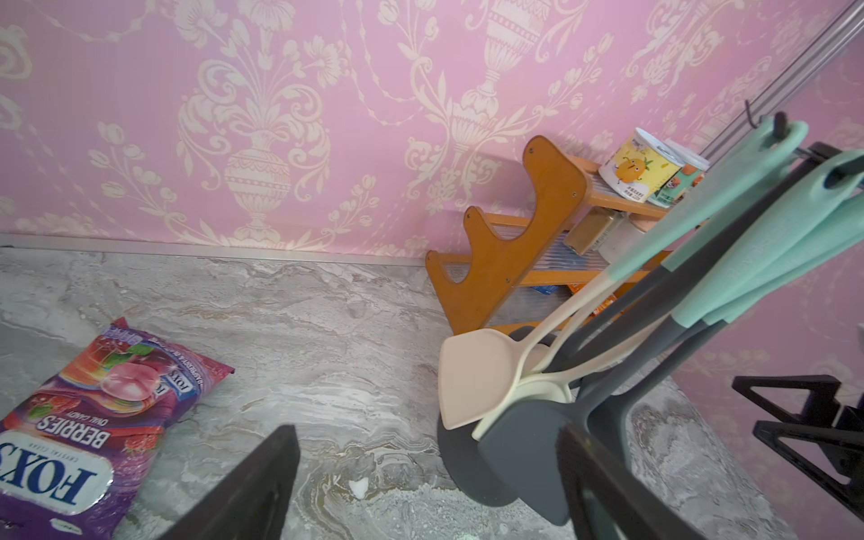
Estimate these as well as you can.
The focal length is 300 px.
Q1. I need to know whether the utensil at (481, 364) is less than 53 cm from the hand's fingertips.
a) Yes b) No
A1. a

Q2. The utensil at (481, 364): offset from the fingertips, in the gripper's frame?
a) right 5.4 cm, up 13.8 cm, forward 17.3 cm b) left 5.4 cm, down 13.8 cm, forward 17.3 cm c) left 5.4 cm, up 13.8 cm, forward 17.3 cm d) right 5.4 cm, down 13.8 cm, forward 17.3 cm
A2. d

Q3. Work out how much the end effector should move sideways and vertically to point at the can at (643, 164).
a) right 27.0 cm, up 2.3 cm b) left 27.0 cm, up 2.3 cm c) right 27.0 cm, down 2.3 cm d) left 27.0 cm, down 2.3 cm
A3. a

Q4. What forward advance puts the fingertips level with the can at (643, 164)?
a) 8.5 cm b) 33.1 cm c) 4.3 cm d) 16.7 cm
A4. b

